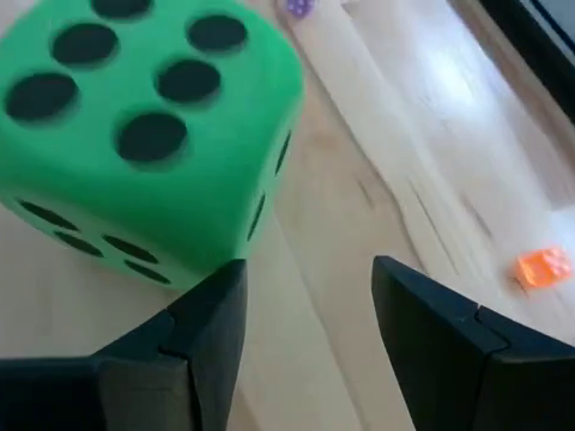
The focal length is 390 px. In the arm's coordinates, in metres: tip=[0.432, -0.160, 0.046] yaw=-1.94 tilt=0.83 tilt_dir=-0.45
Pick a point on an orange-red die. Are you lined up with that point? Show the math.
Orange-red die: pixel (542, 267)
Where the gripper would land if it went straight down: (294, 320)
Error right in the image ≈ 0.111 m
Error up in the image ≈ 0.025 m
Image right, in the arm's axes = (cos(yaw), sin(yaw)) = (cos(-1.94), sin(-1.94)) = (-0.361, -0.933)
Image up, in the arm's axes = (-sin(yaw), cos(yaw)) = (0.933, -0.361)
Move = error right × image right + error up × image up = 0.111 × (-0.361, -0.933) + 0.025 × (0.933, -0.361) = (-0.017, -0.113) m
Target = tip + move = (0.432, -0.160) + (-0.017, -0.113) = (0.415, -0.273) m
Length of the move = √((-0.017)² + (-0.113)²) = 0.114 m
Lined up (within 0.02 m)? 0.114 ≥ 0.02, so no
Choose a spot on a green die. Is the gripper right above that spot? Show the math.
Green die: pixel (134, 101)
Where the gripper would land if it went straight down: (294, 320)
Error right in the image ≈ -0.049 m
Error up in the image ≈ 0.035 m
Image right, in the arm's axes = (cos(yaw), sin(yaw)) = (cos(-1.94), sin(-1.94)) = (-0.361, -0.933)
Image up, in the arm's axes = (-sin(yaw), cos(yaw)) = (0.933, -0.361)
Move = error right × image right + error up × image up = -0.049 × (-0.361, -0.933) + 0.035 × (0.933, -0.361) = (0.050, 0.033) m
Target = tip + move = (0.432, -0.160) + (0.050, 0.033) = (0.482, -0.127) m
Length of the move = √(0.050² + 0.033²) = 0.060 m
Lined up (within 0.02 m)? 0.060 ≥ 0.02, so no
